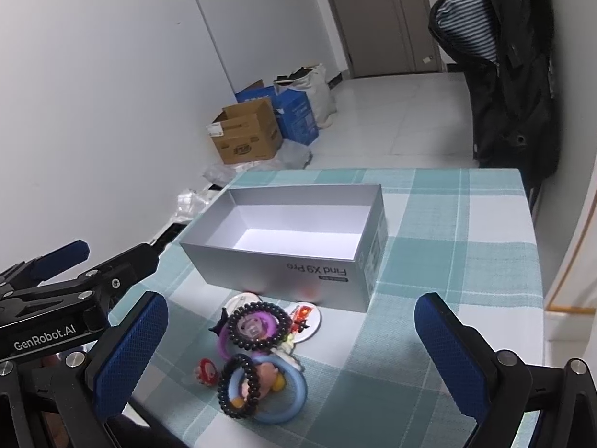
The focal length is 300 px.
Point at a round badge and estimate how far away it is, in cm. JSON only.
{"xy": [304, 315], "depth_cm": 23.3}
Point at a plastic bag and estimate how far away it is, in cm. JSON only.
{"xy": [294, 155], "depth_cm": 130.5}
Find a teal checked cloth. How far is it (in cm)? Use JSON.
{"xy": [379, 428], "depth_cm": 14.4}
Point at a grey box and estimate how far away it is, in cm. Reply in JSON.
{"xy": [313, 244], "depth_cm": 31.2}
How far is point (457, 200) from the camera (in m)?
0.293
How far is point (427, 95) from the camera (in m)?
1.669
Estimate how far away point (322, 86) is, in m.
1.616
